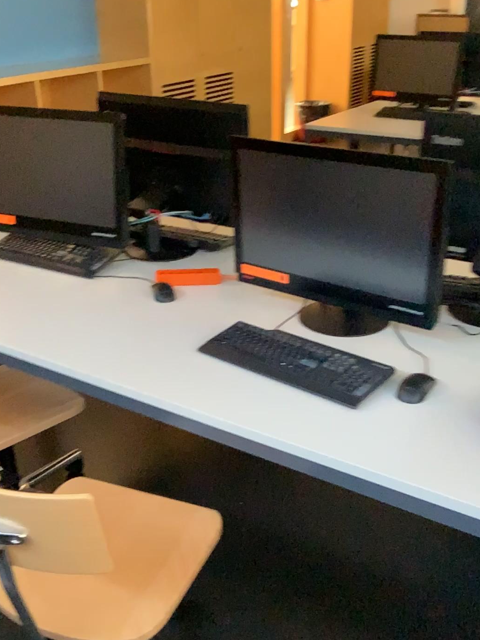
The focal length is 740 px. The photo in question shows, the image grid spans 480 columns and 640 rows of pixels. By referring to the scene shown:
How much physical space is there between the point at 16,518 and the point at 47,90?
3550 millimetres

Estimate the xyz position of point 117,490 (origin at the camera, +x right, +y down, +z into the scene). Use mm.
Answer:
(-288, 399, 1711)

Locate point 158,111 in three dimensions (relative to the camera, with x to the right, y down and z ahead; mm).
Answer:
(-263, -674, 2428)

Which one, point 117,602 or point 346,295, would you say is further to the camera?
point 346,295

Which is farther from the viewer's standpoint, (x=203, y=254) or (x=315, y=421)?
(x=203, y=254)

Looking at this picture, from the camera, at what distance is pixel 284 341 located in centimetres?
182

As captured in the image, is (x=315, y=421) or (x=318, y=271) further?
(x=318, y=271)

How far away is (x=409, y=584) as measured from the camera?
6.73ft

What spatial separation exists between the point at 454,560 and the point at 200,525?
3.15 ft

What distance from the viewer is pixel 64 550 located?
1.19 m

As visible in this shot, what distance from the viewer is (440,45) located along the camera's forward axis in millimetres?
4595

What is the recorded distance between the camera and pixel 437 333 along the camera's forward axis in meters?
1.87

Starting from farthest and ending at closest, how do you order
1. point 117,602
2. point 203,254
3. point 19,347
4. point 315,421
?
1. point 203,254
2. point 19,347
3. point 315,421
4. point 117,602

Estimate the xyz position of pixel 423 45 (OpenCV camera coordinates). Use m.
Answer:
(1.12, -1.68, 4.63)

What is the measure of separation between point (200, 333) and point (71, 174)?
719mm

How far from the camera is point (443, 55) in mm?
4596

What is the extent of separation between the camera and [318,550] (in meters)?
2.20

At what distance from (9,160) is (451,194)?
53.0 inches

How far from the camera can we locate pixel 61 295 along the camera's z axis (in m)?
2.16

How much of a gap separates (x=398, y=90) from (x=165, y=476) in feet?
10.6

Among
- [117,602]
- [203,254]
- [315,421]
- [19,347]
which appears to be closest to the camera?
[117,602]

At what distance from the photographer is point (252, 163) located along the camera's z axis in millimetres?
1888

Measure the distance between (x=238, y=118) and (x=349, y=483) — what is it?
138 cm
